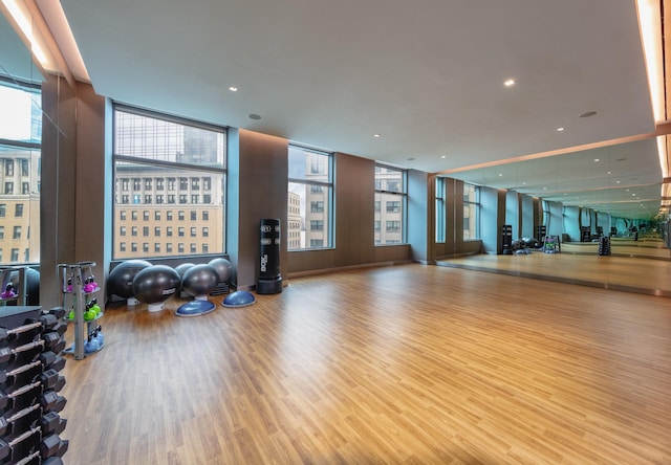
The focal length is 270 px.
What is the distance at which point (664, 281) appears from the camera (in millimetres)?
5859

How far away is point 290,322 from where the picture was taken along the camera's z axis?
4008 millimetres

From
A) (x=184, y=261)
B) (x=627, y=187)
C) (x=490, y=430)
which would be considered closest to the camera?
(x=490, y=430)

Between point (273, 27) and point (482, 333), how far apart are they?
4.48m

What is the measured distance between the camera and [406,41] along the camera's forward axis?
116 inches

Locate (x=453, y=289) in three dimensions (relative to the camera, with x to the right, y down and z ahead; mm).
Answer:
(2706, 1311, 6109)

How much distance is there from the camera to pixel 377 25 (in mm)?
2729

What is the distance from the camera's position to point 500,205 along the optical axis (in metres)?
9.64

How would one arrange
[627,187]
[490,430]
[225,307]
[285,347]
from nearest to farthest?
1. [490,430]
2. [285,347]
3. [225,307]
4. [627,187]

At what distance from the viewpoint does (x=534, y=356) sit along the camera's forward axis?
2.95 m

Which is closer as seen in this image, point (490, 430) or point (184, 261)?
point (490, 430)

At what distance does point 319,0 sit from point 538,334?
15.2ft

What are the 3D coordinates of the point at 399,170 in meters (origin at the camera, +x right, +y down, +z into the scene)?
(2.45, -2.37, 10.12)

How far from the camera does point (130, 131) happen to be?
510 cm

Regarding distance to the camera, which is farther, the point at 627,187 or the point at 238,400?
the point at 627,187

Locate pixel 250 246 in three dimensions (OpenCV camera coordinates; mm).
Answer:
(-1899, 315, 5918)

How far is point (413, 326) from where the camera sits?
12.7 feet

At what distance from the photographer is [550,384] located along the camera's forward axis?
2.43 m

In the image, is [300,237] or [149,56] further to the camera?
[300,237]

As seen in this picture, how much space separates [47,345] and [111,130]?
194 inches

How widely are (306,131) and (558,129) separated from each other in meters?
5.11

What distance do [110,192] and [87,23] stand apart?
284 centimetres

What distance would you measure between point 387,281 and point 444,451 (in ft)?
17.3
